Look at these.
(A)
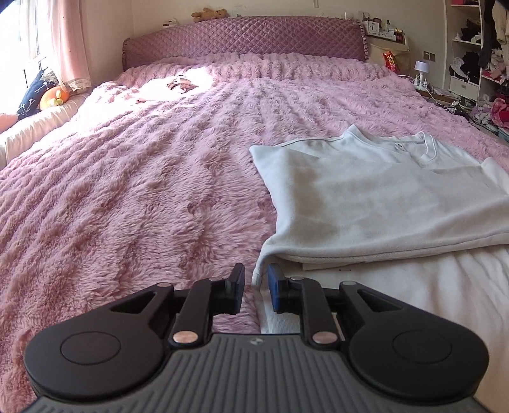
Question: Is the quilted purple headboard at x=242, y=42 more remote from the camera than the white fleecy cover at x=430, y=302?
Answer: Yes.

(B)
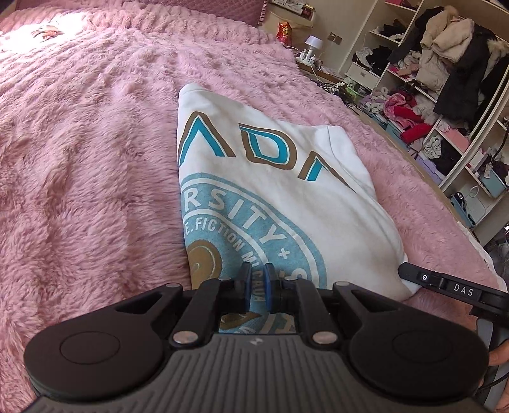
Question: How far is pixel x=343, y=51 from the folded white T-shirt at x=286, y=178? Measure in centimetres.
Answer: 265.5 centimeters.

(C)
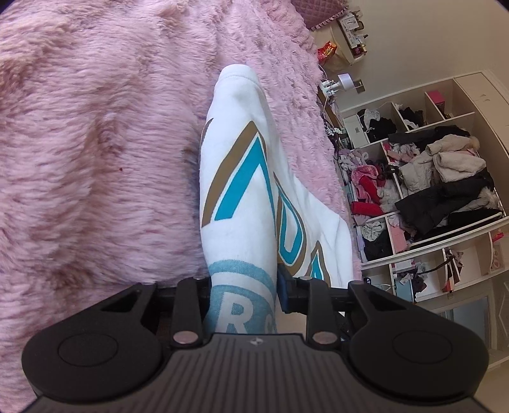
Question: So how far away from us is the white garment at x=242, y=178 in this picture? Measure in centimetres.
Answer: 11.9 centimeters.

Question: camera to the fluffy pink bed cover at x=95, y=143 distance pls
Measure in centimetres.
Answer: 8.5 centimeters.

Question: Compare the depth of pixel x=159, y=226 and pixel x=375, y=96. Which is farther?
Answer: Pixel x=375, y=96.

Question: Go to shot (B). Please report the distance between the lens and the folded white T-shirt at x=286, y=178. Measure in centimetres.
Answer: 23.7 centimeters.

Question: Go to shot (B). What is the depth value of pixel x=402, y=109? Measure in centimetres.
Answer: 168.3 centimeters.

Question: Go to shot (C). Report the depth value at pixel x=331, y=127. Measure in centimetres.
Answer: 121.7 centimeters.

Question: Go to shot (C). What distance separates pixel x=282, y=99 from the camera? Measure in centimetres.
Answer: 40.8 centimeters.

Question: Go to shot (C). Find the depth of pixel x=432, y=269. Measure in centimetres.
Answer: 145.3 centimeters.

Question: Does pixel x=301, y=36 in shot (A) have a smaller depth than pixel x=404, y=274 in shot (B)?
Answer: No.

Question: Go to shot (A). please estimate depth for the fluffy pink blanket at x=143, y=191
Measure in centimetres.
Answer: 27.3 centimeters.

